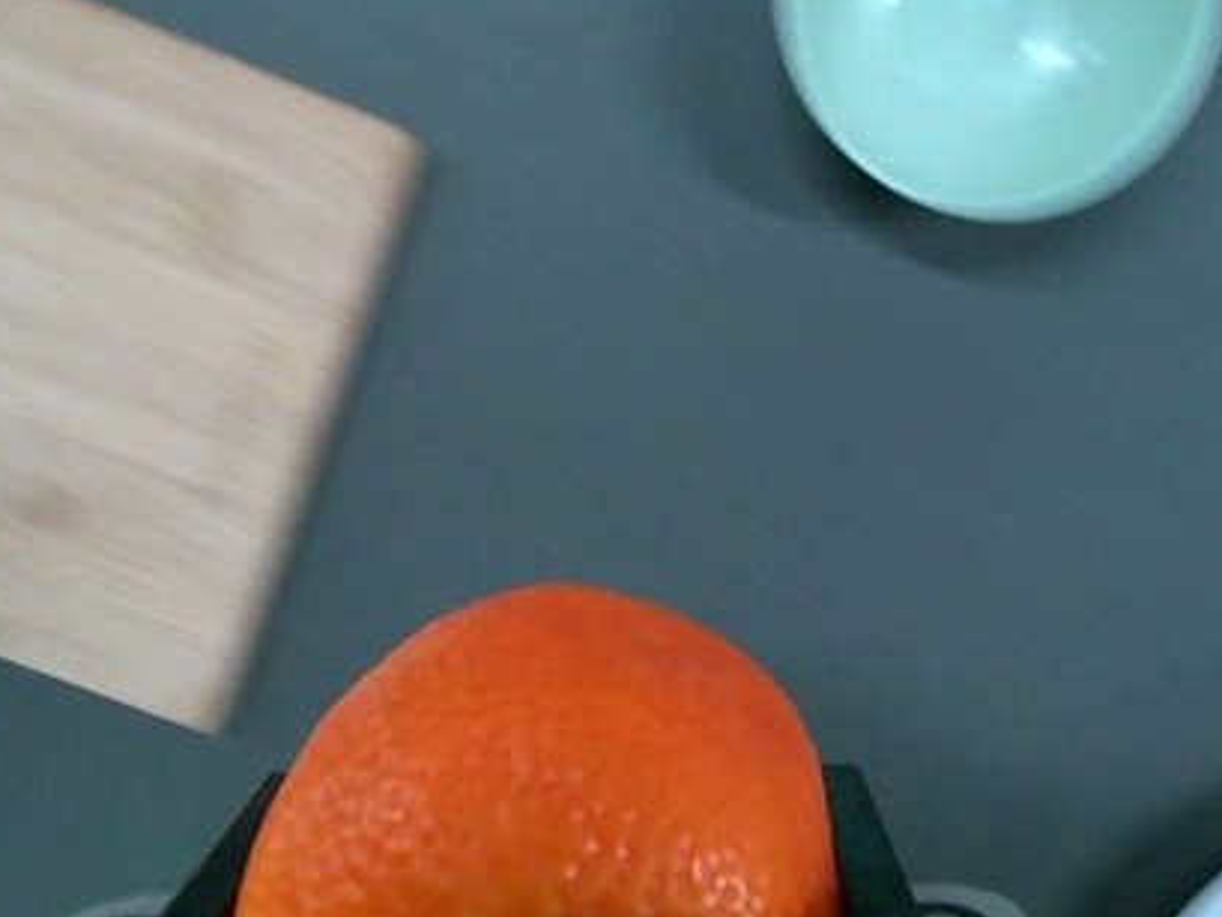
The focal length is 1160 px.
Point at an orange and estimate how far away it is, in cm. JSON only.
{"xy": [542, 852], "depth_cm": 10.9}
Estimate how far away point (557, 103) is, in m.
0.417
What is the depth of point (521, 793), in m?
0.111
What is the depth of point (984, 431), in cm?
43.5
